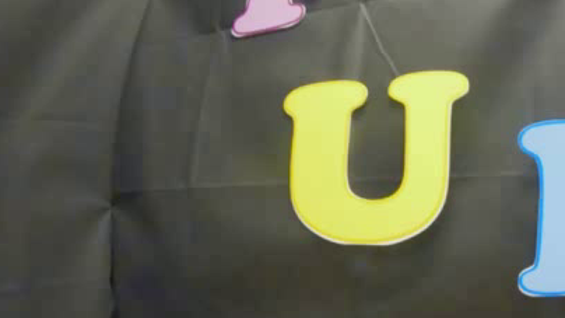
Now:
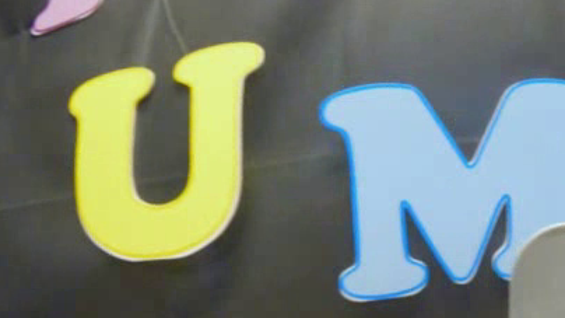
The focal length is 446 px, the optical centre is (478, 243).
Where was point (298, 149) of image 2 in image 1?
[495, 166]
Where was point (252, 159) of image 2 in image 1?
[455, 170]
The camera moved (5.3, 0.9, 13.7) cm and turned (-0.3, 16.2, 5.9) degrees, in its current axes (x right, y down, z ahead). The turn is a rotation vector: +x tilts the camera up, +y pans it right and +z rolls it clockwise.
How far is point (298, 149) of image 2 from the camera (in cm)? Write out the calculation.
Same point in image 1: (495, 166)
Lens distortion: too large to triangulate
Estimated depth ≈ 54.7 cm
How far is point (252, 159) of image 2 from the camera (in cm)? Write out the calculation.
Same point in image 1: (455, 170)
Lens distortion: too large to triangulate
Estimated depth ≈ 53.6 cm
